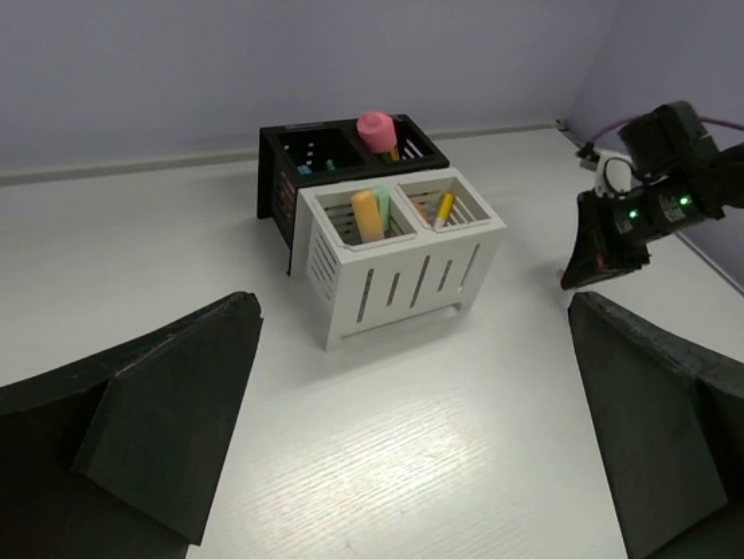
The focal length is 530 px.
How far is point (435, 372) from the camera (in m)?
0.549
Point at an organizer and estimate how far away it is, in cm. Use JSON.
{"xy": [425, 269], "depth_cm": 52.5}
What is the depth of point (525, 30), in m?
0.877
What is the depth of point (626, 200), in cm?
55.5
